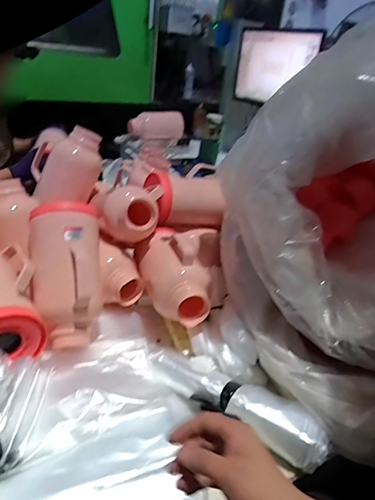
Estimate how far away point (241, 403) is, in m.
0.629
